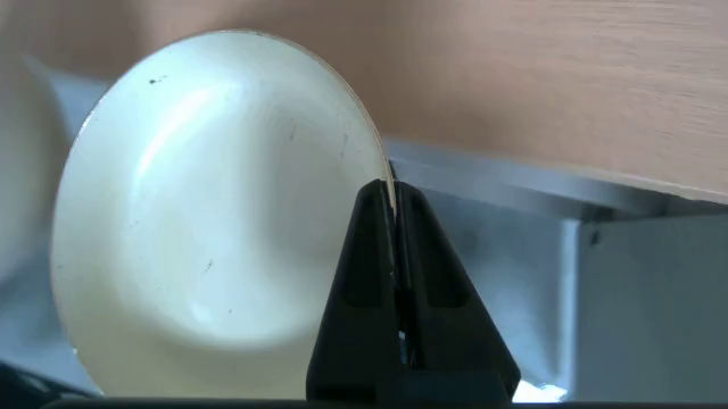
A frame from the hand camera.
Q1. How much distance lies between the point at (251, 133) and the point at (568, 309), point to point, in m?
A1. About 0.863 m

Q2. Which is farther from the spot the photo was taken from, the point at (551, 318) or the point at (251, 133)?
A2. The point at (551, 318)

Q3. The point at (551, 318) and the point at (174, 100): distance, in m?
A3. About 0.893 m

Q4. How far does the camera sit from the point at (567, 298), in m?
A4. About 0.804 m

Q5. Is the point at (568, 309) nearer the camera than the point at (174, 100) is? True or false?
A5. False

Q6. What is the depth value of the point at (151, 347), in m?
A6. About 0.161 m

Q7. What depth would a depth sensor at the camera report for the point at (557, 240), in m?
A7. About 0.809 m

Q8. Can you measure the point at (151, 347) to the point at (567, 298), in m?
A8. About 0.864 m

